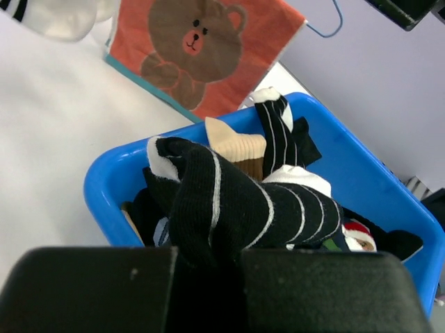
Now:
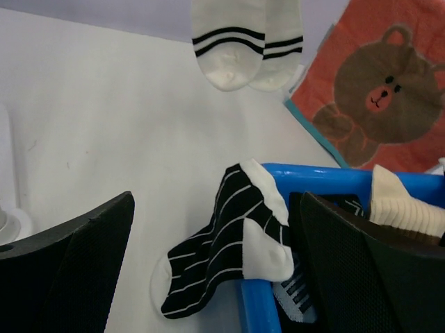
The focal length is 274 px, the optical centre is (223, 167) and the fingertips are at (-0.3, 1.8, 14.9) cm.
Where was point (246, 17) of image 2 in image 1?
out of view
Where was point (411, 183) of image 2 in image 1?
[234, 121]
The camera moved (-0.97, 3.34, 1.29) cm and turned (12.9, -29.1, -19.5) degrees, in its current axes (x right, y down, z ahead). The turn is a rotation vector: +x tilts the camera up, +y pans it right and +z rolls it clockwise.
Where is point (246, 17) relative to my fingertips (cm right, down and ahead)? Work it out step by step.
Same point in image 1: out of view, so can't triangulate
Depth by eye ≈ 26.1 cm
Right of the camera ≈ 2.3 cm
Down from the camera ≈ -14.5 cm
Offset = (right, down, depth) − fingertips = (2.3, -14.5, 26.1) − (-0.3, 1.8, 14.9) = (2.6, -16.3, 11.2) cm
Is that point where the fingertips would close? no
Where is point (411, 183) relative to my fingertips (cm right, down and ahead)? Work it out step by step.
Same point in image 1: (234, 121)
Lens distortion: small
Corrected for the turn = (234, 121) rotated by (-12.9, 29.1, 19.5) degrees = (394, 215)
Disparity in y = 215 − 183 = 32 px
Pixels from centre = 215 − 167 = 48 px
Depth = (focal length × move down − pixels from centre × move ahead) / disparity = (274 × 3.34 − 48 × 1.29) / 32 = (915.16 − 61.92) / 32 = 853.24 / 32 = 26.7 cm
Right of the camera ≈ 18.7 cm
Down from the camera ≈ 1.5 cm
Offset = (right, down, depth) − fingertips = (18.7, 1.5, 26.7) − (-0.3, 1.8, 14.9) = (19.0, -0.3, 11.8) cm
Is that point where the fingertips would close? no
